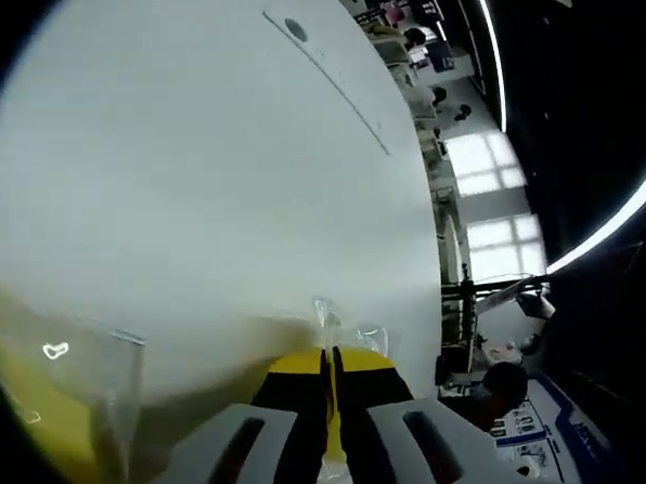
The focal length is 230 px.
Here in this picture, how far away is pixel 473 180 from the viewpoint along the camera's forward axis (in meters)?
4.13

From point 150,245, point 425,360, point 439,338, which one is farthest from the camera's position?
point 439,338

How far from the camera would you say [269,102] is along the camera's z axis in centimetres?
13.5

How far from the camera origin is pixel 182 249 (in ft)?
0.27

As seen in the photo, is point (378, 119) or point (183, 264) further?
point (378, 119)

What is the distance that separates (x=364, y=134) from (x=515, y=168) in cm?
558.0

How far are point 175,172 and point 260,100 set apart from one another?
0.08 m

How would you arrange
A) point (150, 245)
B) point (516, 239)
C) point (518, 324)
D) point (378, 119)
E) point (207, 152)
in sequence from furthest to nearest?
point (516, 239) → point (518, 324) → point (378, 119) → point (207, 152) → point (150, 245)

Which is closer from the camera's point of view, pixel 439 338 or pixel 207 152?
pixel 207 152

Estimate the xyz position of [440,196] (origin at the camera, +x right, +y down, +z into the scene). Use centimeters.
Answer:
(253.4, -98.6, 443.0)

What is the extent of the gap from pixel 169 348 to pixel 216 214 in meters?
0.06

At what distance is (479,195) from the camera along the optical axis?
402.1 centimetres

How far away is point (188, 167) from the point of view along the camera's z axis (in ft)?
0.28

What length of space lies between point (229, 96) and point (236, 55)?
0.143 feet

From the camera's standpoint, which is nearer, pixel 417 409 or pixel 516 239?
pixel 417 409

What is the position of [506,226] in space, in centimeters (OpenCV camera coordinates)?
(377.5, -31.3, 360.5)

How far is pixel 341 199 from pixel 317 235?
0.05 meters

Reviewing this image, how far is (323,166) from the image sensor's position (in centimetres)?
18.0

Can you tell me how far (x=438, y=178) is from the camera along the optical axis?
14.634 ft

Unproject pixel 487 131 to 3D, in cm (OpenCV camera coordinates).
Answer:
(395.1, -268.7, 401.5)

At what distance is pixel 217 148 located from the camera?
10.1 cm

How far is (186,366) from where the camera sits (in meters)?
0.07

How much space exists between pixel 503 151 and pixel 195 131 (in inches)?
234.91
